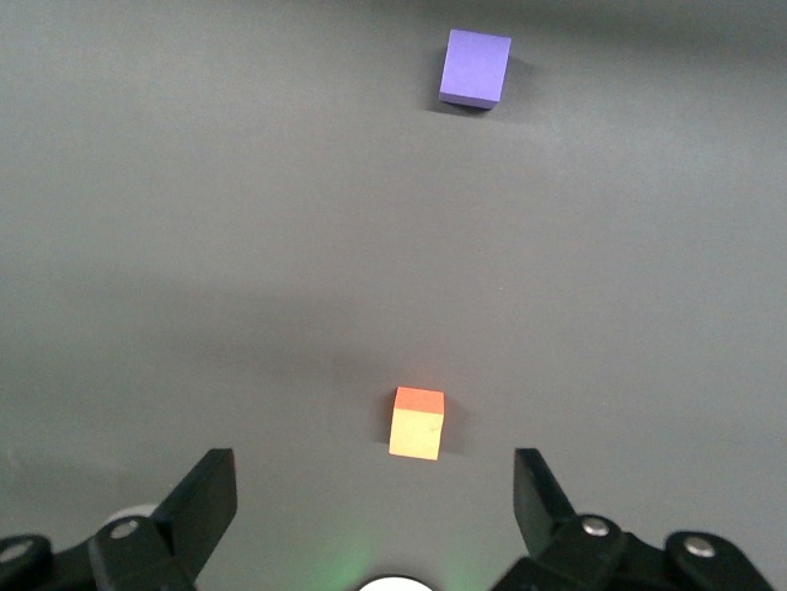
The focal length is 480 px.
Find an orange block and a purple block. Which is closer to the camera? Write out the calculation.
Orange block: pixel (417, 422), depth ≈ 57.4 cm
Purple block: pixel (476, 70), depth ≈ 47.8 cm
Compare the depths: 47.8 < 57.4
Closer to the camera: purple block
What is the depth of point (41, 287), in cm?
63.3
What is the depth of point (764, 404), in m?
0.595
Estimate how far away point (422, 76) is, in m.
0.536
